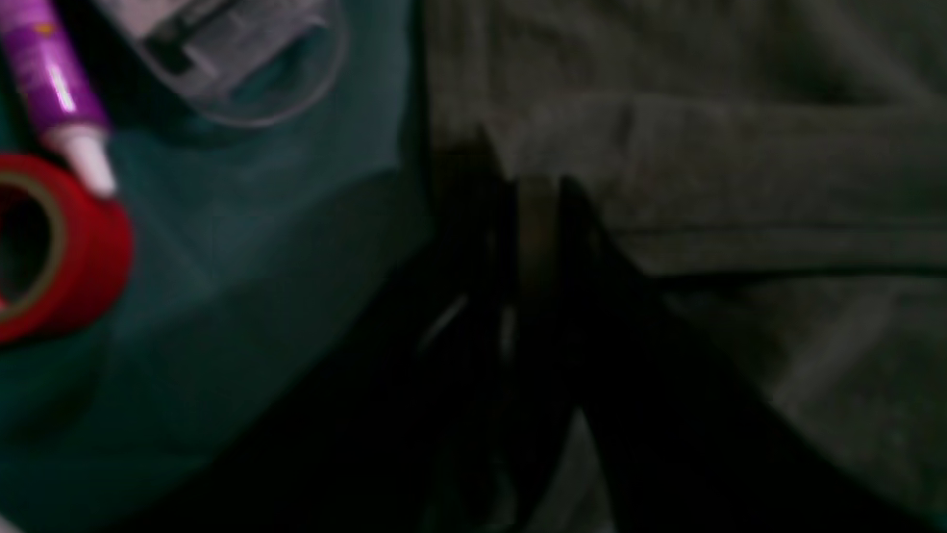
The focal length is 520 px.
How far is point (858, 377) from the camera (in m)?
0.123
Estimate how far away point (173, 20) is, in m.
0.130
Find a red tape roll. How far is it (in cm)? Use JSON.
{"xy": [73, 290], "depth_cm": 12.4}
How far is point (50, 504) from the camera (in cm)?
13.2
